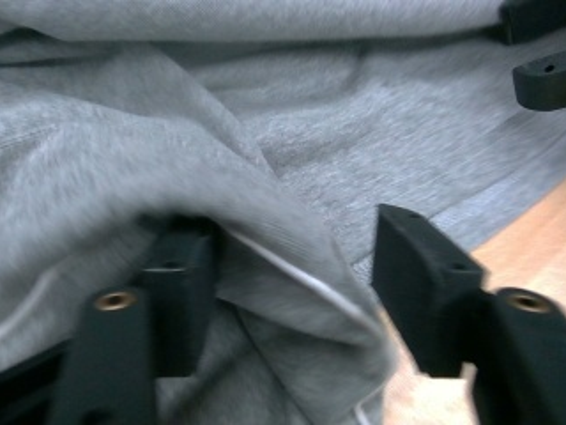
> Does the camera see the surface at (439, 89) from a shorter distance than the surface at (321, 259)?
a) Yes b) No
b)
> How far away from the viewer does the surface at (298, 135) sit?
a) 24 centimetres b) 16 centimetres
b)
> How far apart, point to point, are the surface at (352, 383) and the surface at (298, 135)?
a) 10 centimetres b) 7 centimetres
a)
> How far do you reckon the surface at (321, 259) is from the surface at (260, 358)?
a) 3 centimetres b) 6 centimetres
a)
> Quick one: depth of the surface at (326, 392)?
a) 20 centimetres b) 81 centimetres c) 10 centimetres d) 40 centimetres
c)
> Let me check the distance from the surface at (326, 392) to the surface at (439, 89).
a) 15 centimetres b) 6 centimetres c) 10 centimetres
a)
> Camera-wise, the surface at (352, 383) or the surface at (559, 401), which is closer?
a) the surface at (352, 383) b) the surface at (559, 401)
b)
